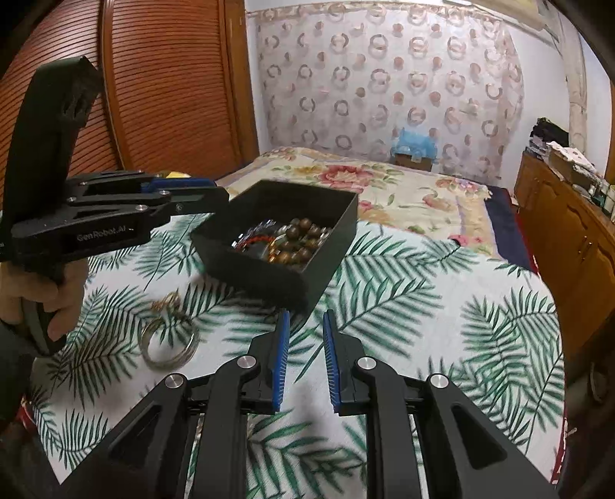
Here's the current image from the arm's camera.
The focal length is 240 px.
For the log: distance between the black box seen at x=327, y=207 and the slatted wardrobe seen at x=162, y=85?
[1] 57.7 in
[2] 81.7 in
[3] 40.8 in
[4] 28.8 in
[3] 40.8 in

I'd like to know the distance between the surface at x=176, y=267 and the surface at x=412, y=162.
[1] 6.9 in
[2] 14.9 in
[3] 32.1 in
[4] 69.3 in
[4] 69.3 in

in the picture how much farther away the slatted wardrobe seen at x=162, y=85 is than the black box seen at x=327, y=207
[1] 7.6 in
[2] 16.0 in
[2] 16.0 in

